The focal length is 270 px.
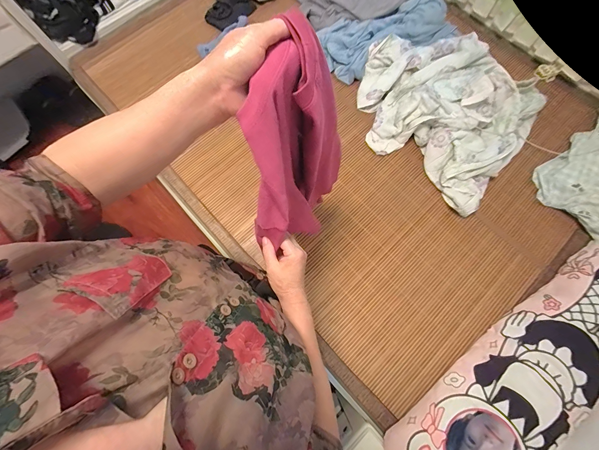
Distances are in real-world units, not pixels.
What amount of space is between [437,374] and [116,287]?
0.880m

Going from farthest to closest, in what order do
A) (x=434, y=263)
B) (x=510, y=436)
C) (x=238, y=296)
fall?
(x=434, y=263) → (x=510, y=436) → (x=238, y=296)

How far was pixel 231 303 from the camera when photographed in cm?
31.1

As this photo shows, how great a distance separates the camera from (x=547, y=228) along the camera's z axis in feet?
3.130

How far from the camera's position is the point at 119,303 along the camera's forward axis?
23.2 centimetres

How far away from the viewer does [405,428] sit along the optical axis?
2.335 feet

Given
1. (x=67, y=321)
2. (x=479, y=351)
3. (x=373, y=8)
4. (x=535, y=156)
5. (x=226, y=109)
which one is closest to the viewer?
(x=67, y=321)

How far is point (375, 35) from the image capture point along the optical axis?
3.733 feet

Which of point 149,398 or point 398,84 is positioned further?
point 398,84

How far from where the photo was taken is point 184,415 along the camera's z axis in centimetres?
20.5

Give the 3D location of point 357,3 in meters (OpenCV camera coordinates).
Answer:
(0.245, -0.941, 1.145)

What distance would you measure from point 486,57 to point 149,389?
4.652ft

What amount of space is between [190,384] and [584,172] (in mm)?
1304

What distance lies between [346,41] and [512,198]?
0.907m

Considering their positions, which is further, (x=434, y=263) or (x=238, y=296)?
(x=434, y=263)

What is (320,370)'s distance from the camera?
1.349 feet

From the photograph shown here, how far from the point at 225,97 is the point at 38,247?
21.4 cm

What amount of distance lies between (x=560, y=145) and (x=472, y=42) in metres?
0.520

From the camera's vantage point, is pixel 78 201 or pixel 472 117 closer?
pixel 78 201

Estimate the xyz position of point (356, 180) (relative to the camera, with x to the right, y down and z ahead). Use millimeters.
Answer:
(213, -167, 1001)

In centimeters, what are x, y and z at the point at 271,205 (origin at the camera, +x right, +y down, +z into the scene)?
(-3.9, -2.8, 38.1)

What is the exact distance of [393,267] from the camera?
904mm

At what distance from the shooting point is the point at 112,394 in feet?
0.621
